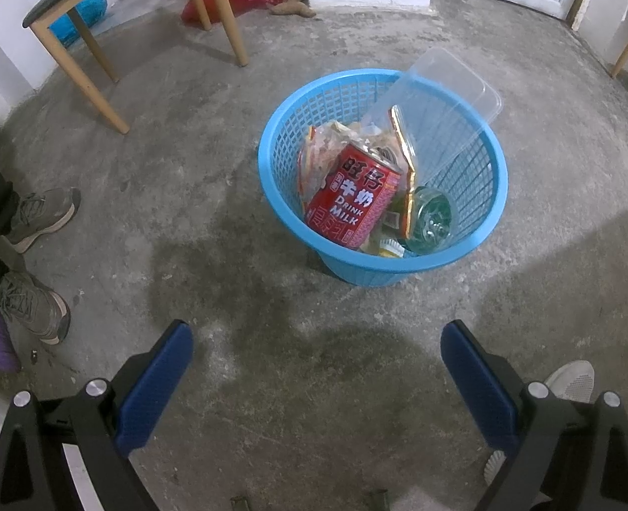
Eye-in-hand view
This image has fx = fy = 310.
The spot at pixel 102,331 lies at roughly 448 mm from the camera.
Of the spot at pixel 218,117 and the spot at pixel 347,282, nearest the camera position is the spot at pixel 347,282.
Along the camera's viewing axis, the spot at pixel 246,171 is 519 mm out.
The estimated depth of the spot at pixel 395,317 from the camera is 416 mm.
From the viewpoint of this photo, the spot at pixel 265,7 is 722 mm away.
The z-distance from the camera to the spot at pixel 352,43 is 629 mm.
